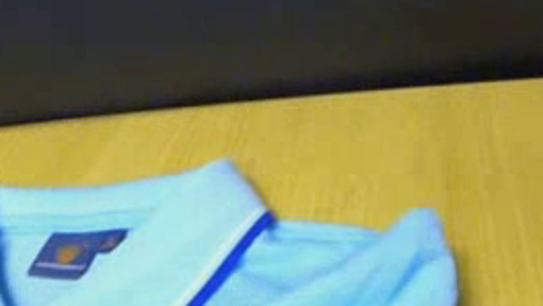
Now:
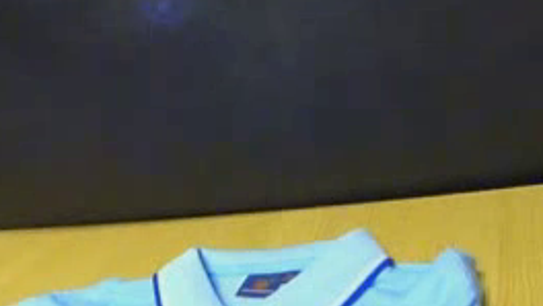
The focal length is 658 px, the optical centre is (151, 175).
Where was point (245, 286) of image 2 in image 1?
[44, 256]
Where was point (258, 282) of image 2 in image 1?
[64, 249]
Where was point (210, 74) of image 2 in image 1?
out of view
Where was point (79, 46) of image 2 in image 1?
out of view
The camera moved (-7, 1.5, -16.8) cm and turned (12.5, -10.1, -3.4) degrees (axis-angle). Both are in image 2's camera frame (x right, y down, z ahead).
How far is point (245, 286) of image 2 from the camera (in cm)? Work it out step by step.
In image 1: (44, 256)
Lens distortion: too large to triangulate
Depth ≈ 45.2 cm
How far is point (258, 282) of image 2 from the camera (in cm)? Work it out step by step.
In image 1: (64, 249)
Lens distortion: too large to triangulate
Depth ≈ 45.1 cm
